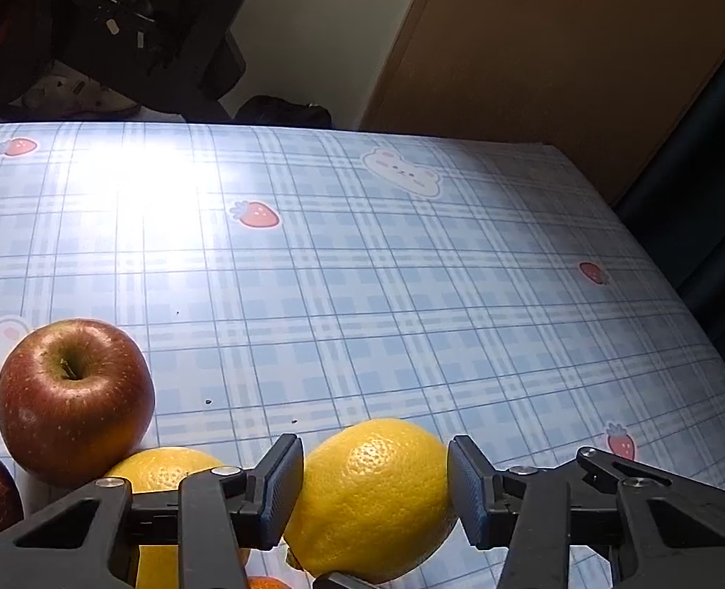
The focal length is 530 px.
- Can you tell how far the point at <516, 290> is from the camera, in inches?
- 14.1 in.
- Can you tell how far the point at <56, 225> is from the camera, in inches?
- 10.5 in.
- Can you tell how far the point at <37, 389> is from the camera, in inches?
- 6.1 in.
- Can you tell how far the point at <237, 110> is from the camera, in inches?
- 46.3 in.
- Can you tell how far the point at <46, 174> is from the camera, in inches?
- 11.4 in.
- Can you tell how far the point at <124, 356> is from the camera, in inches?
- 6.9 in.
